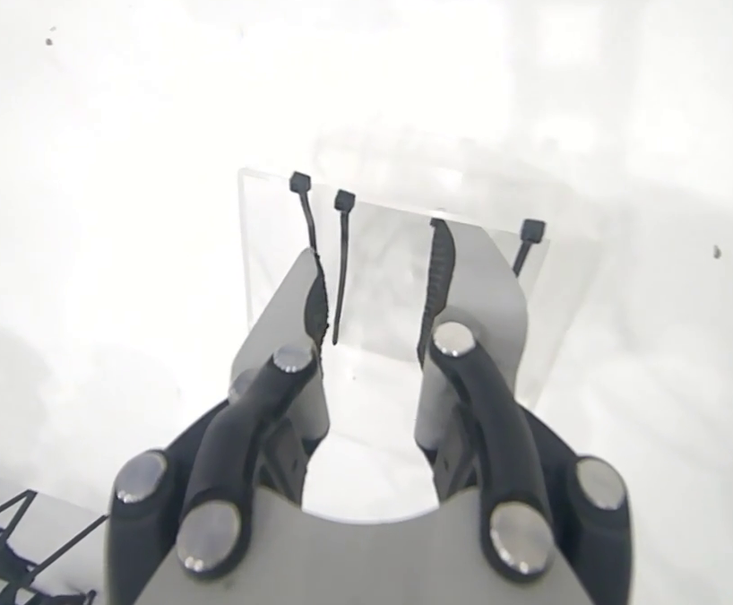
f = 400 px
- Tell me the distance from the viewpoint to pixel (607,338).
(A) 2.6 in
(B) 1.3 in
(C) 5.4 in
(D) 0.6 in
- C
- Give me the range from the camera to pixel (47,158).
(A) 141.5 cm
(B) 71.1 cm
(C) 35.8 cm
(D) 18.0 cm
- D
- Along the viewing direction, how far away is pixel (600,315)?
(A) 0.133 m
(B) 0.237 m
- A
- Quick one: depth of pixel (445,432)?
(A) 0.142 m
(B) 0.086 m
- B
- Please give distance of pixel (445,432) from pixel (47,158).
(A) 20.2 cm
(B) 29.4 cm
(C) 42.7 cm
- A
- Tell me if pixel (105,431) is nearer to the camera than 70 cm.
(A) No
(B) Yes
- B
